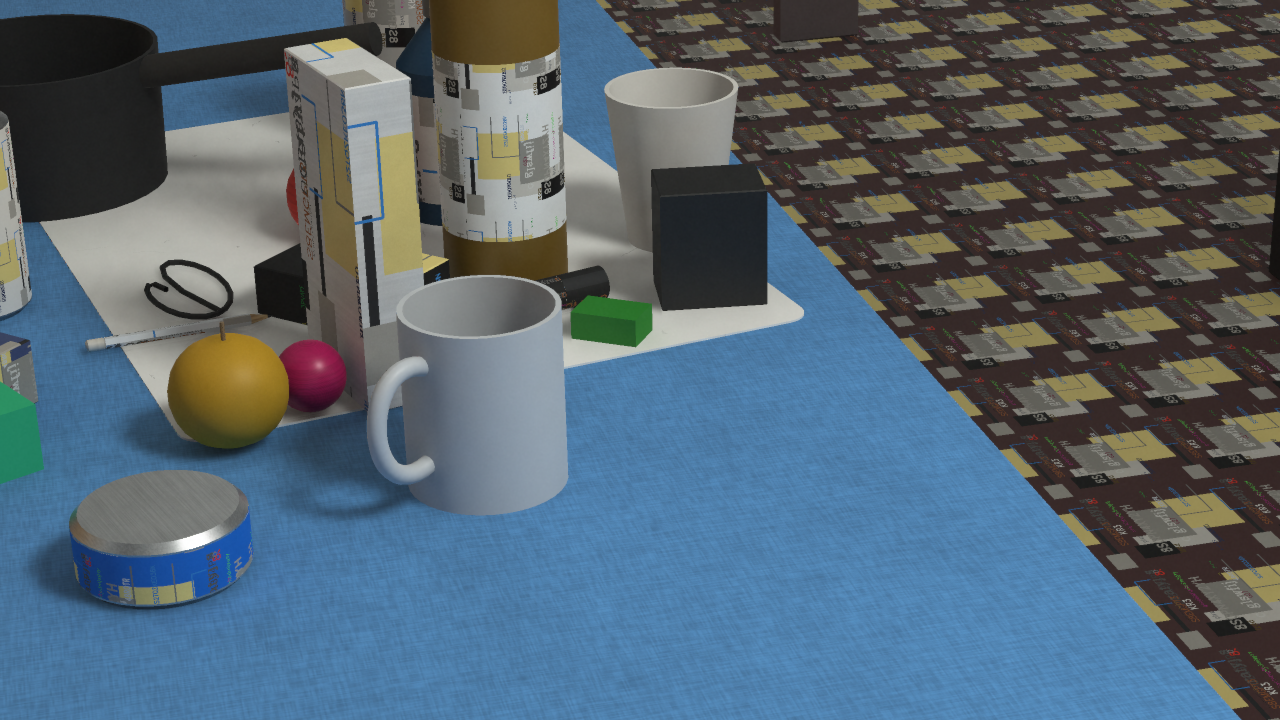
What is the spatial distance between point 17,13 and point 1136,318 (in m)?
1.91

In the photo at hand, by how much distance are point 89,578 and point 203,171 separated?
0.61 m

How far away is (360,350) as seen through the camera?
4.355 ft

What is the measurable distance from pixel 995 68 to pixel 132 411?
136.12 inches

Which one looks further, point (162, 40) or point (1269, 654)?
point (1269, 654)

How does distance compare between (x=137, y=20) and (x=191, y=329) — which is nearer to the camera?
(x=191, y=329)

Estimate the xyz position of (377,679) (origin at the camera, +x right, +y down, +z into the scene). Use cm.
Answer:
(-11.7, 14.2, 108.8)

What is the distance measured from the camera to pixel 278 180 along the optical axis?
5.543 ft

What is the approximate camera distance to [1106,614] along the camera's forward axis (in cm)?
112.5

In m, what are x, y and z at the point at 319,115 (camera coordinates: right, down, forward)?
(-0.171, -0.130, 1.304)

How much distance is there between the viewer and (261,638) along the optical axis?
44.21 inches

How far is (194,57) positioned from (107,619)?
581 mm

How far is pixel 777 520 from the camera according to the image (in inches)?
47.90

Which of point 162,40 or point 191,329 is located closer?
point 191,329

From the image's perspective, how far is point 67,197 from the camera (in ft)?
5.33

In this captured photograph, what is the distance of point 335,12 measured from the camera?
207.7cm

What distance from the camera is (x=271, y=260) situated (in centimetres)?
146.6
